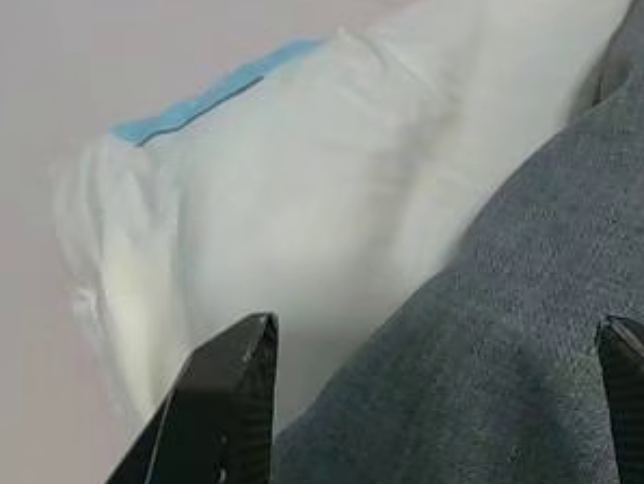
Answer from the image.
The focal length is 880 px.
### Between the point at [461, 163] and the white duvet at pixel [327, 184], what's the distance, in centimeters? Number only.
4.2

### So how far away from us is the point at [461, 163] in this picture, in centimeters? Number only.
26.8

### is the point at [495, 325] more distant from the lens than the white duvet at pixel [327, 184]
no

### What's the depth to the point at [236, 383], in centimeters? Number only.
9.3

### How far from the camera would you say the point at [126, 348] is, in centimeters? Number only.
25.3

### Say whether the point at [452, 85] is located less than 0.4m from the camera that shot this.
yes

